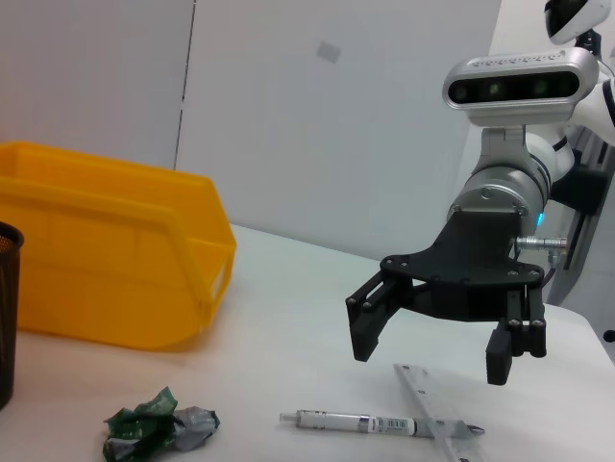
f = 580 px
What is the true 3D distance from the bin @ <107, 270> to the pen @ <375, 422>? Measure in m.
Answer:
Estimated: 0.222 meters.
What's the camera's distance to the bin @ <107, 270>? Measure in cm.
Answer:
I'd estimate 43.5 centimeters.
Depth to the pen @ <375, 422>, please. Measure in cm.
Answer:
I'd say 40.7 centimeters.
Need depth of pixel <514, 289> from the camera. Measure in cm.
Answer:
I'd estimate 32.1 centimeters.
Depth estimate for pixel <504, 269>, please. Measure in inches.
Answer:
Approximately 13.2 inches.
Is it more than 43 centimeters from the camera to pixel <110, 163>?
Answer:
yes
